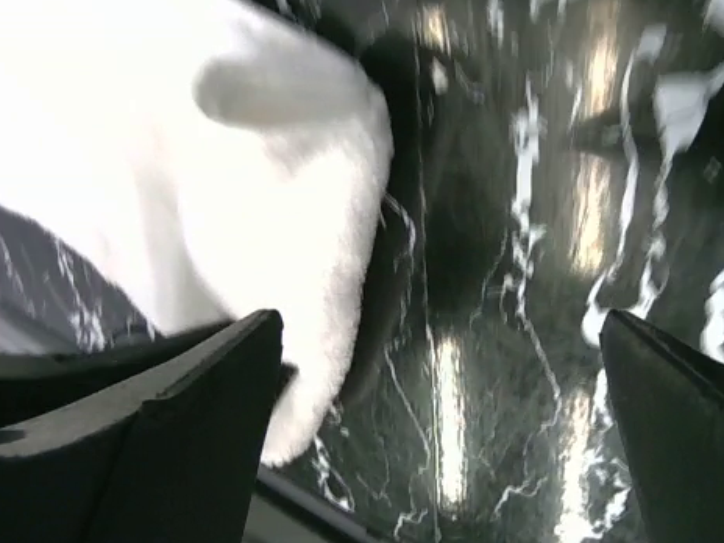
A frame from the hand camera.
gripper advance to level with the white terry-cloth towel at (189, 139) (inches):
4
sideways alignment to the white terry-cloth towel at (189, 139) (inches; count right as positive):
-4
